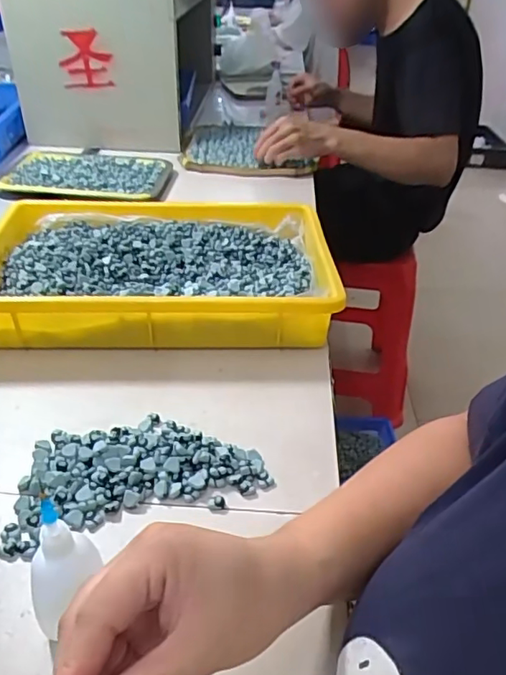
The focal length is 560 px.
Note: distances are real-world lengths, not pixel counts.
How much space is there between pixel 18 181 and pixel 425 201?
0.847 metres

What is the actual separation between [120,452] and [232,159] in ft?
2.536

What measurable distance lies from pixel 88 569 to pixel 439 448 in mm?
224

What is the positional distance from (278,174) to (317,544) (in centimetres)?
85.3

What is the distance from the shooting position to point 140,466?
40.5cm

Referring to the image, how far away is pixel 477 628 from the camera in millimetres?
196

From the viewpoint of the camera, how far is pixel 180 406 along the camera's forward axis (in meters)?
0.479

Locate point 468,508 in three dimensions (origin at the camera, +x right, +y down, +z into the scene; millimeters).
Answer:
(95, 76, 239)

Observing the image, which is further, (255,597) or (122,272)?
(122,272)

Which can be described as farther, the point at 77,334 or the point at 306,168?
the point at 306,168

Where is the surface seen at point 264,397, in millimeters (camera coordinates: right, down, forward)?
(10, 55, 503)

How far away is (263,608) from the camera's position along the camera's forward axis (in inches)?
9.30

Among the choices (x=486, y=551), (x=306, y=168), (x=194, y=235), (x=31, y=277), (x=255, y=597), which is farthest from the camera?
(x=306, y=168)

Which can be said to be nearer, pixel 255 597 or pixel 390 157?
pixel 255 597

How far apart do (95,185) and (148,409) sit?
0.556 meters

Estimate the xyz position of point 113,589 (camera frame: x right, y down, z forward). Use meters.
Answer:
(-0.056, 0.101, 0.214)

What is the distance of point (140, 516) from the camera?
0.385m

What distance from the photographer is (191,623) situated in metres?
0.217

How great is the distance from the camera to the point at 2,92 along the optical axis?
127.2 cm

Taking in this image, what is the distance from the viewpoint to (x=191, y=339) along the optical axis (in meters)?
0.550

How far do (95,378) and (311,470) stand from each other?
0.227m

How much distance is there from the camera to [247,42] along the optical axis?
1.745m

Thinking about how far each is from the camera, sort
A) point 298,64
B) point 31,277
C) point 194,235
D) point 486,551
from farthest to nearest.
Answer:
point 298,64 > point 194,235 > point 31,277 > point 486,551
